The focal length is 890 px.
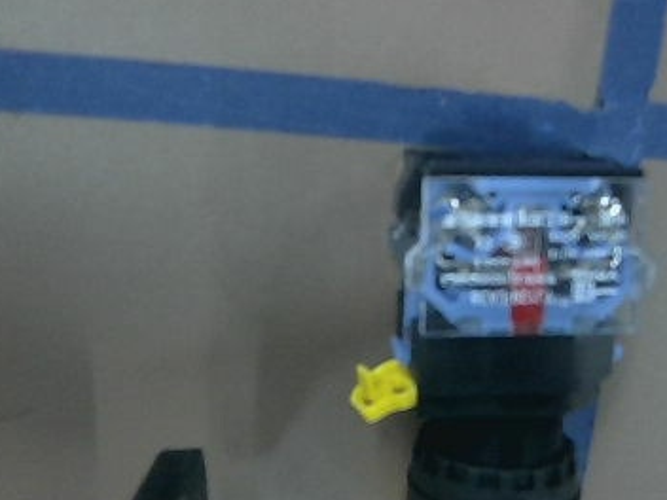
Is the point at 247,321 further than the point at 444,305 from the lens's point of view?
Yes

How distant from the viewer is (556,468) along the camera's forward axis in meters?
0.140

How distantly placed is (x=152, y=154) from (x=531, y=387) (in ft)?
0.244

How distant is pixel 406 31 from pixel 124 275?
65 millimetres

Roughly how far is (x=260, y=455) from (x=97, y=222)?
5.3 centimetres

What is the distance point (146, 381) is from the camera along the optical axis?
0.540ft

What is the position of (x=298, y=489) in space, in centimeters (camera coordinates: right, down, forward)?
(-0.7, 4.6, 17.1)

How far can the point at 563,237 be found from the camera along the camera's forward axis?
131mm

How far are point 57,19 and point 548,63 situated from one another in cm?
8.2

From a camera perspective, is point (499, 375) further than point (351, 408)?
No

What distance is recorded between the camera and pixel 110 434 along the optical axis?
0.167 meters

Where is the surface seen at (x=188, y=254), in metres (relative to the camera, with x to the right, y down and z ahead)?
(-0.025, 0.001, 0.159)

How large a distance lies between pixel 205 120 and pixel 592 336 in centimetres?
7.3

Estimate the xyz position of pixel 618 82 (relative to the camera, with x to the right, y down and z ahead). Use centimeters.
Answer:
(5.0, -3.0, 15.3)

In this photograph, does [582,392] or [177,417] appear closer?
[582,392]

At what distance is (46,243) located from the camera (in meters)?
0.157

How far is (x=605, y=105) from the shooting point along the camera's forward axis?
0.506 ft

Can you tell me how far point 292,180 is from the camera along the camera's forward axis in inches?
6.13

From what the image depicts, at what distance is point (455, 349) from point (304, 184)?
42 mm

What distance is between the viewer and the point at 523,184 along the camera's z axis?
5.11 inches

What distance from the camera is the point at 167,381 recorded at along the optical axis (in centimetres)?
16.5
